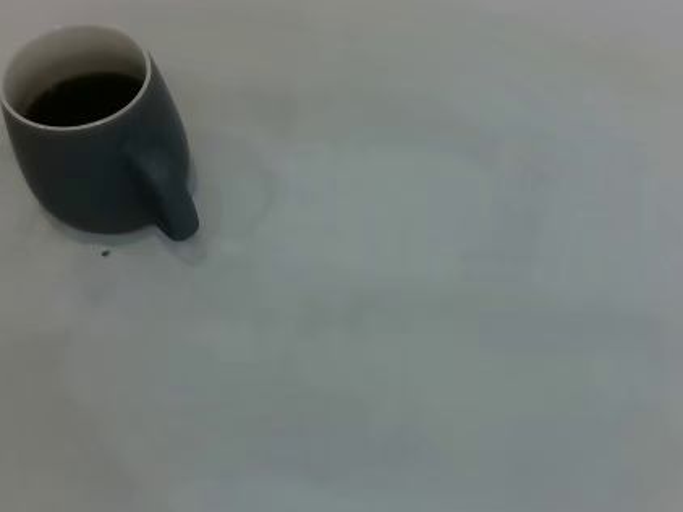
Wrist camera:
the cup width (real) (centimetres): 9.1
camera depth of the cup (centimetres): 53.3
